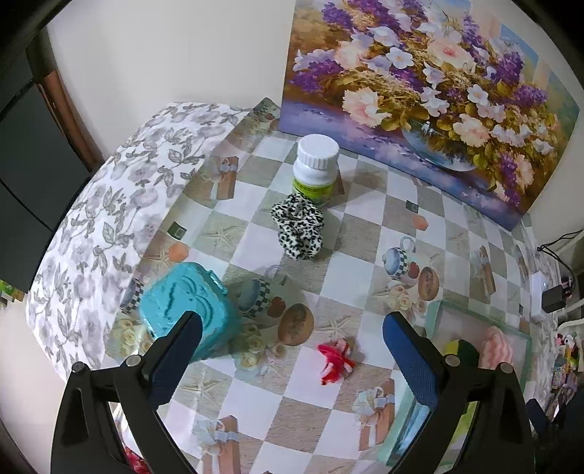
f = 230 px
The camera sees pixel <167, 358> at a depth of 71 mm.
Of pixel <196, 136> and pixel <357, 236>, the one with the larger depth is pixel <196, 136>.
Pixel <471, 205> lies at roughly 355 mm from the camera.
